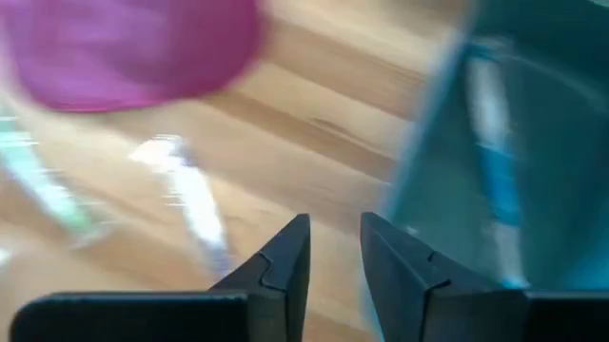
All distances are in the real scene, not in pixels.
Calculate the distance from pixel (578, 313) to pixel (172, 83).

218 mm

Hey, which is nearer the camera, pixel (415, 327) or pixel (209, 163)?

Pixel (415, 327)

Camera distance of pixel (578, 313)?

35 mm

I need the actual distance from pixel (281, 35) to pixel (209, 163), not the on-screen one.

101 mm

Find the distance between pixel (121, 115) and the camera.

211 mm

